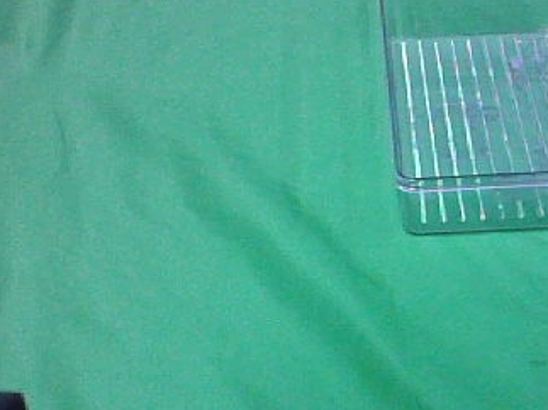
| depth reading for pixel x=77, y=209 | 49.2 centimetres |
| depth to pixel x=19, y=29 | 60.8 centimetres |
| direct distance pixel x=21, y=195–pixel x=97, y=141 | 5.6 centimetres |
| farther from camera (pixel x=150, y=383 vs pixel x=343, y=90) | pixel x=343, y=90 |
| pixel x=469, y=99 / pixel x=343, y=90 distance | 8.1 centimetres |
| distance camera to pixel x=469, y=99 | 52.1 centimetres |
